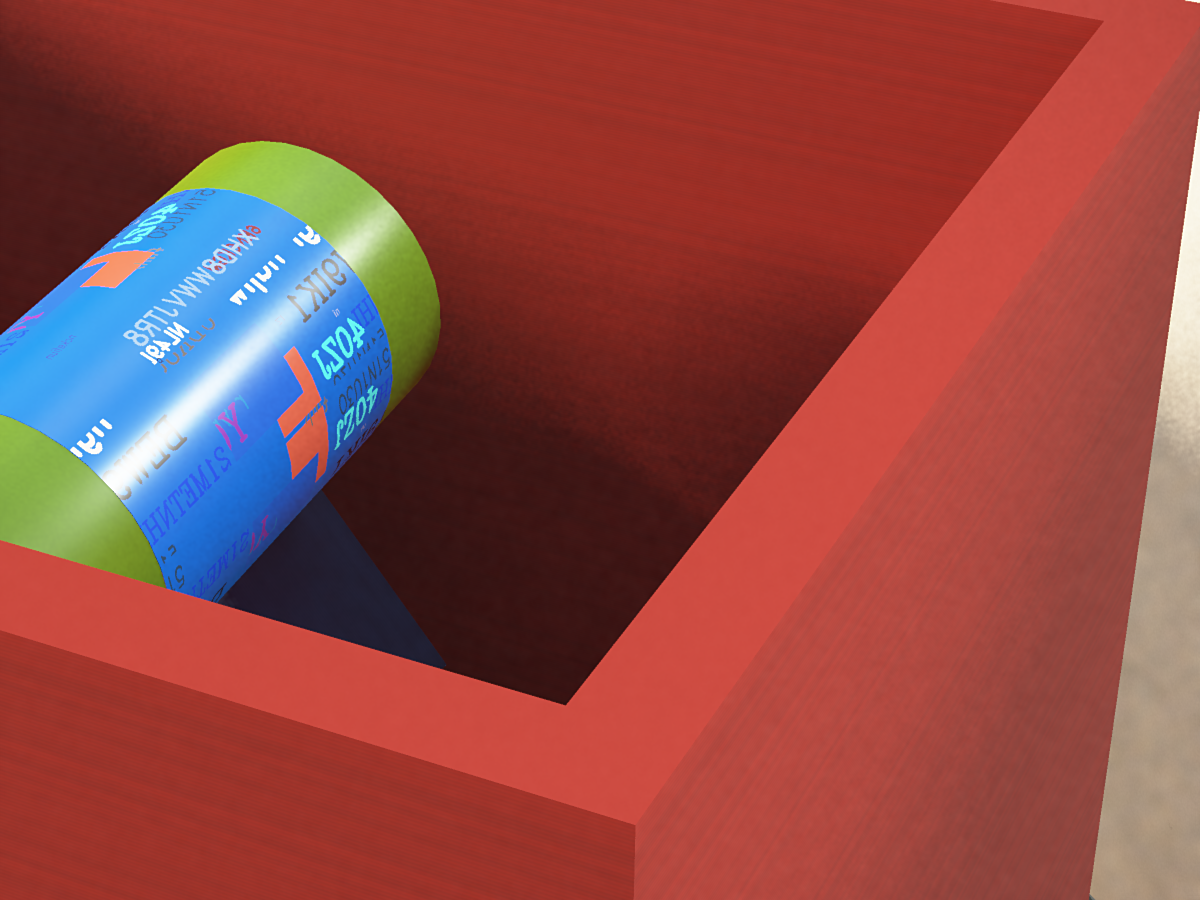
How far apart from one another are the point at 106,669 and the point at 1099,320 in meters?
0.163

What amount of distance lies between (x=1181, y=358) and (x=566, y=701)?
51.0 centimetres

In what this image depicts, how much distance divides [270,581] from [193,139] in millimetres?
83

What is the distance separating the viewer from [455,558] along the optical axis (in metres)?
0.481

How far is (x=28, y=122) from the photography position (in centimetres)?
47.5

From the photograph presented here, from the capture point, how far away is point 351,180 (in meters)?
0.396

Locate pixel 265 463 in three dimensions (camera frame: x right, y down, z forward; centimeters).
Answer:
(-4.5, 0.2, 36.7)

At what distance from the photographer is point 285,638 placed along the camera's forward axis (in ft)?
0.831

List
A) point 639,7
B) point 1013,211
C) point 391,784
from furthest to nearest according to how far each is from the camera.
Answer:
point 639,7
point 1013,211
point 391,784

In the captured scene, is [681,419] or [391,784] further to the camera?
[681,419]

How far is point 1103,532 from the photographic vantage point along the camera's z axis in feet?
1.322

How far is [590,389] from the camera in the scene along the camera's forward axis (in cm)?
45.0

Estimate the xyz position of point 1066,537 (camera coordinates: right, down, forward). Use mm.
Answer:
(65, 12, 377)

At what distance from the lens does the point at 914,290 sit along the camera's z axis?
1.026 feet

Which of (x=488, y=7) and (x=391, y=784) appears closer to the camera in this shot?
(x=391, y=784)

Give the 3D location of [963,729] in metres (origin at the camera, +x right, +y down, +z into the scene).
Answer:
(0.046, 0.035, 0.344)

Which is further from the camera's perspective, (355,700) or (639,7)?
(639,7)

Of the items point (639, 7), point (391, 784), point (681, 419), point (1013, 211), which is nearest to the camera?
point (391, 784)

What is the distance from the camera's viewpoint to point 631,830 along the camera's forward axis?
0.232 metres

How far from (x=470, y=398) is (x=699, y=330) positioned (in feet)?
0.156

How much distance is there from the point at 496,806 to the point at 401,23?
0.718 feet

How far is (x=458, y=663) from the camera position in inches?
19.42

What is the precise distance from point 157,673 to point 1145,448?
21.2 cm
